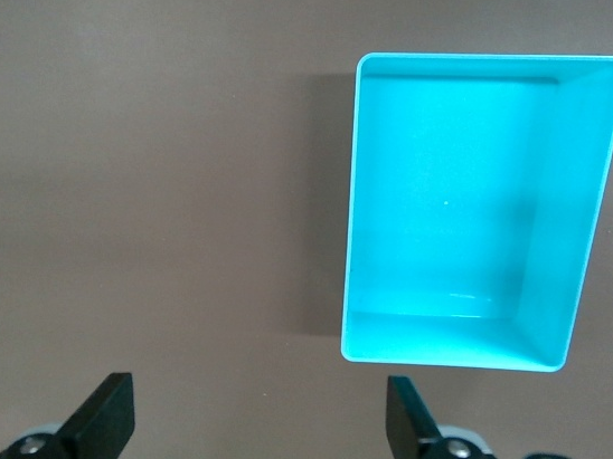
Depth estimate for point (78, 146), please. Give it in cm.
53.0 cm
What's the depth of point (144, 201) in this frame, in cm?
54.6 cm
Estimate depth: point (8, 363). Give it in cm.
62.3 cm
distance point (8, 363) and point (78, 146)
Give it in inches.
13.9 in
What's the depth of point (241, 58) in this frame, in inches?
19.5 in
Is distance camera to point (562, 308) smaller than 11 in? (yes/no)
No
